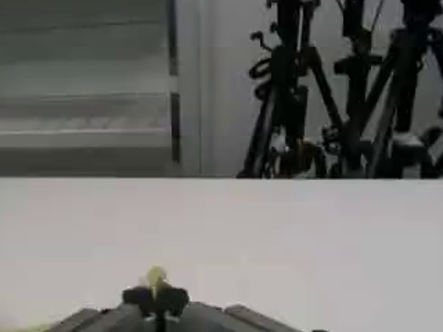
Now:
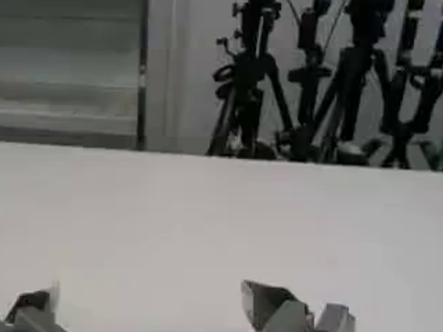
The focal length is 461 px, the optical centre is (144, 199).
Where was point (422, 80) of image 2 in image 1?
out of view
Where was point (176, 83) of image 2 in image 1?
[209, 83]
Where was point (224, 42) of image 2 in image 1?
[259, 36]
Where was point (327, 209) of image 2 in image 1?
[412, 240]
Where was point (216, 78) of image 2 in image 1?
[253, 74]
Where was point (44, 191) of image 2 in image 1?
[76, 237]
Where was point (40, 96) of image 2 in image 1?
[69, 110]
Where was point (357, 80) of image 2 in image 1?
[413, 65]
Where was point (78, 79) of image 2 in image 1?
[106, 88]
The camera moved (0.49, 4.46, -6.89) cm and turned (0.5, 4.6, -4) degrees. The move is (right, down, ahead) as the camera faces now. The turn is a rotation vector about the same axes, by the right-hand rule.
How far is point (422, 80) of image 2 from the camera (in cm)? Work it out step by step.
In image 1: out of view, so can't triangulate
Depth by eye: about 123.7 cm
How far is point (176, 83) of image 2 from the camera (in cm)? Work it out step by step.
In image 1: (209, 83)
Lens distortion: small
Without the rotation = (209, 83) rotated by (-0.5, -4.6, 4) degrees = (179, 92)
Parallax in y = 92 - 83 = 9 px, too small to triangulate
Depth by eye: about 152.0 cm
